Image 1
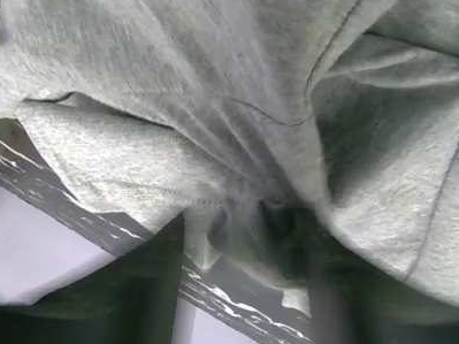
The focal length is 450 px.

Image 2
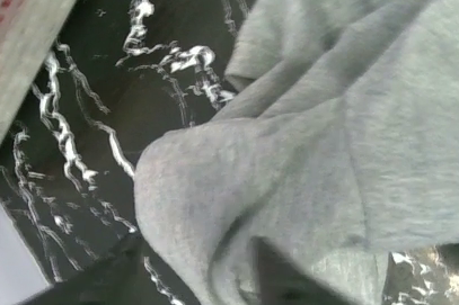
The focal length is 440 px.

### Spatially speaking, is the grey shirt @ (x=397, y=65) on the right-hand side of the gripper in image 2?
yes

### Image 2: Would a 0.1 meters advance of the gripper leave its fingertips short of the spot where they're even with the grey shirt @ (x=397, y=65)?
no

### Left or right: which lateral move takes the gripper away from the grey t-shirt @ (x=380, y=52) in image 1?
left

